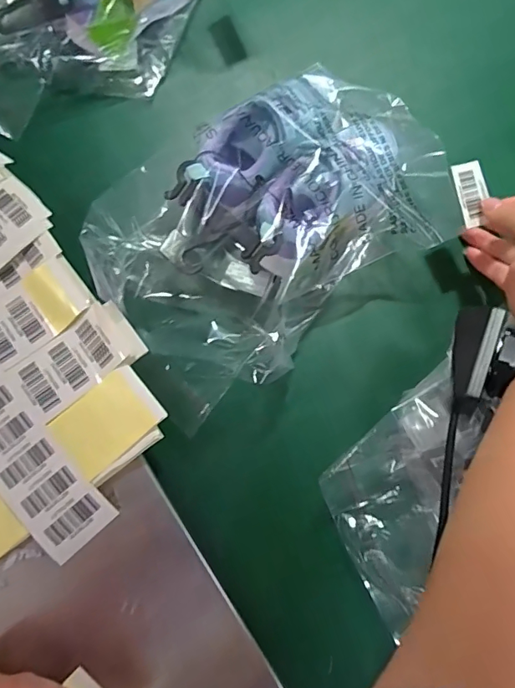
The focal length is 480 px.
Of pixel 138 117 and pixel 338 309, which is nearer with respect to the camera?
pixel 338 309

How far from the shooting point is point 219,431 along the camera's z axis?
1.272ft

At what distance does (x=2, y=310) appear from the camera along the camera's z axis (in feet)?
1.188

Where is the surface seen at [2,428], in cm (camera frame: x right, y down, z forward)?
(-18.1, 5.9, 33.9)

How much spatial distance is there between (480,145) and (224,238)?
0.287 metres

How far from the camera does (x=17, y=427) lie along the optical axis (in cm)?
34.0

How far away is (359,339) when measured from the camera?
1.337 feet

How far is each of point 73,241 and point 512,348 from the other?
32.2 cm

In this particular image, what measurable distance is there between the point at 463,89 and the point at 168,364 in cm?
39.8

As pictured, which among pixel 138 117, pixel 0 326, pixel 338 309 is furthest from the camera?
pixel 138 117

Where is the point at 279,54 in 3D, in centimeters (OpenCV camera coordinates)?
(2.2, -29.2, 48.3)

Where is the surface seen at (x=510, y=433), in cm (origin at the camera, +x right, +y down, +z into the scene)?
(14.0, 4.9, 26.4)

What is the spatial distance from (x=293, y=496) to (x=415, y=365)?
148 millimetres

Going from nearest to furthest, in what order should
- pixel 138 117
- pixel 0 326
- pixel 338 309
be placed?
pixel 0 326 → pixel 338 309 → pixel 138 117

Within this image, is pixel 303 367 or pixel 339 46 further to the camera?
pixel 339 46

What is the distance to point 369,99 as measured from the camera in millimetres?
417

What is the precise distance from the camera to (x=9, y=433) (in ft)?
1.110

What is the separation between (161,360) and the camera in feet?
1.219

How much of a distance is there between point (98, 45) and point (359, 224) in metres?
0.294

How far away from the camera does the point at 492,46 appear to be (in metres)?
0.479

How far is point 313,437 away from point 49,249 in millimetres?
254

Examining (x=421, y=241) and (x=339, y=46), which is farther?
(x=339, y=46)

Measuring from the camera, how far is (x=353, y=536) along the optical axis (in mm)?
355
